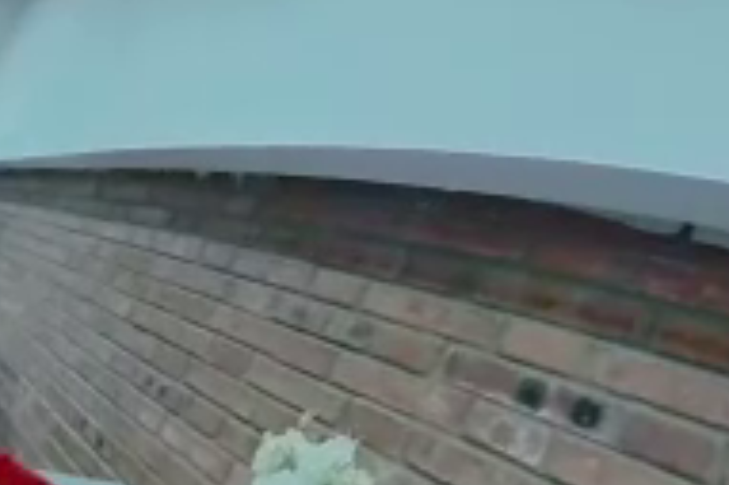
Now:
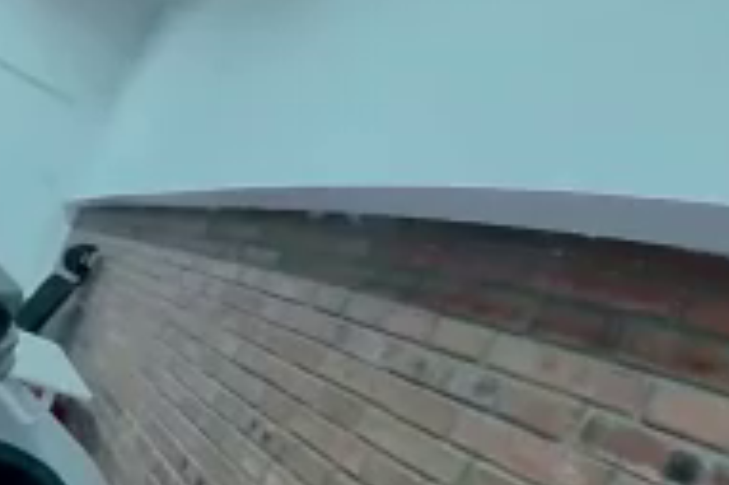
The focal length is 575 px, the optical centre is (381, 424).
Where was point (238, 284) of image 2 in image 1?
[128, 244]
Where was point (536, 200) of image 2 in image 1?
[399, 157]
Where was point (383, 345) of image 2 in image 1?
[267, 296]
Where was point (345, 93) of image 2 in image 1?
[228, 56]
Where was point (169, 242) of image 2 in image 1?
[57, 205]
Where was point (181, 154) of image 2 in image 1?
[67, 117]
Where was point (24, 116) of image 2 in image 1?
out of view
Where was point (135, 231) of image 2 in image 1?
[22, 195]
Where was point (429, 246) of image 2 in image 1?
[308, 202]
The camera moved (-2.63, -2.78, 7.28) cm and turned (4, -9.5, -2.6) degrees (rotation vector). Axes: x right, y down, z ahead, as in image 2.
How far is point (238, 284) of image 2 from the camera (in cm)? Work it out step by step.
Same point in image 1: (128, 244)
Lens distortion: too large to triangulate
Depth: about 142.2 cm
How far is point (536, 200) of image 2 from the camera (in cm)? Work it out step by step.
Same point in image 1: (399, 157)
Lens distortion: too large to triangulate
Depth: about 66.7 cm
